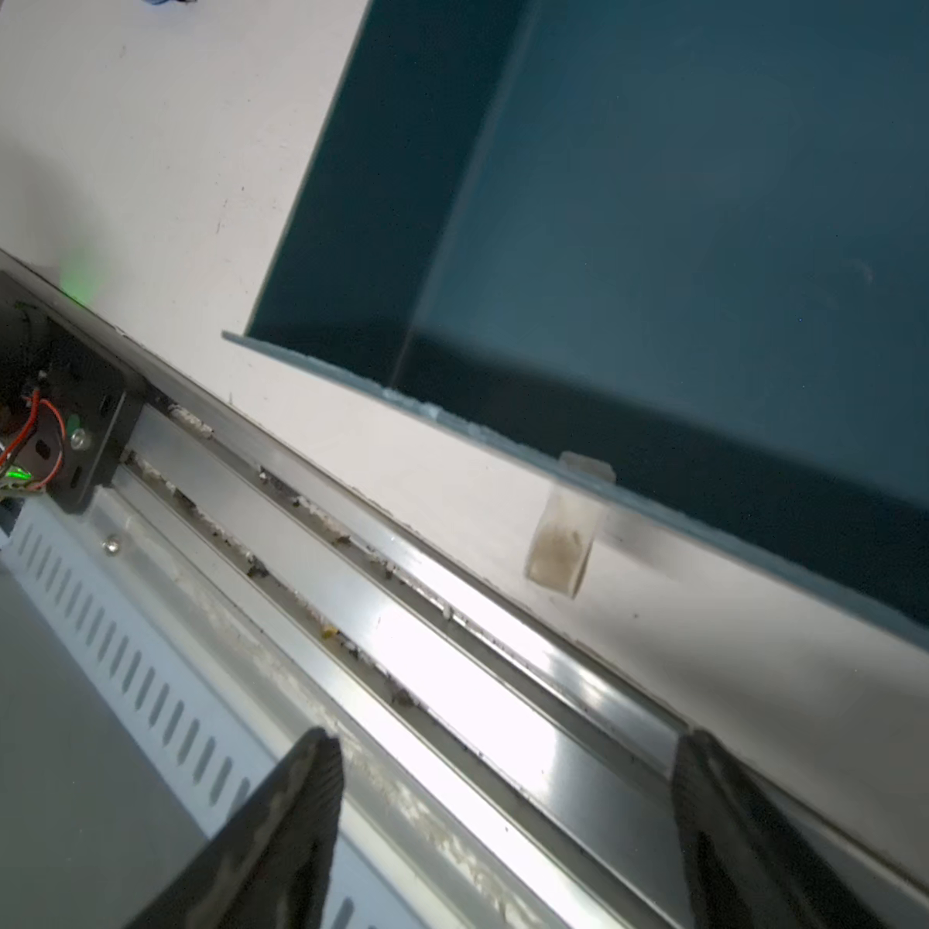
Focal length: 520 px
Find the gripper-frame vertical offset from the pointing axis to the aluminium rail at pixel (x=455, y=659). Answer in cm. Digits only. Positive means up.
-3.7

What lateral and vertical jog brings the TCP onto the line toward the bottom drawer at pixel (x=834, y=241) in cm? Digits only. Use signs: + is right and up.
(8.7, 7.5)

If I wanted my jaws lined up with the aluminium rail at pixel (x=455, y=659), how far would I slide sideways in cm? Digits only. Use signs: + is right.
-1.3

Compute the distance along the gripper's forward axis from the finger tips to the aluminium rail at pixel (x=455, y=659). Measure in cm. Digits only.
5.8

